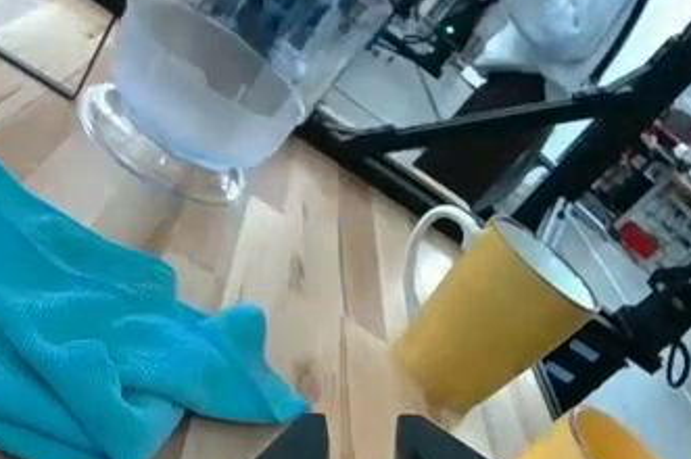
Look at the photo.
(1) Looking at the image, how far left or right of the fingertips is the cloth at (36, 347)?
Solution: 0.119 m left.
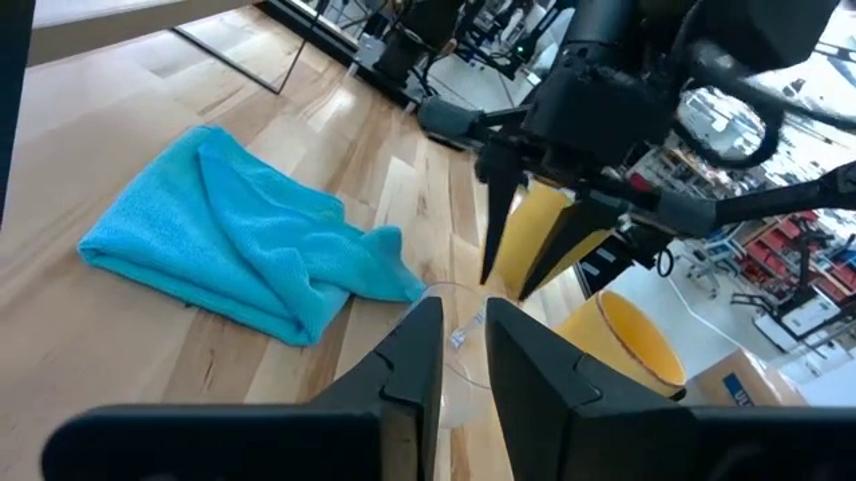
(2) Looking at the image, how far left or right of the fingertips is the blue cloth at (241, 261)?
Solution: 0.127 m left.
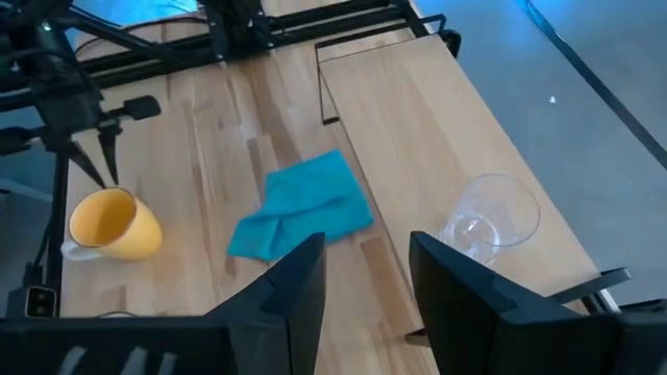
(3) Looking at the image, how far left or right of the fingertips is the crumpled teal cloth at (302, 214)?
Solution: 0.071 m left.
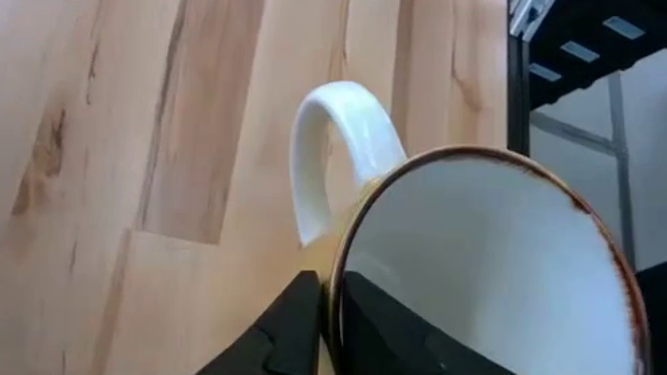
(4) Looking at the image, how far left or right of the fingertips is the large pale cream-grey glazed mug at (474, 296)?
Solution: 0.044 m right.
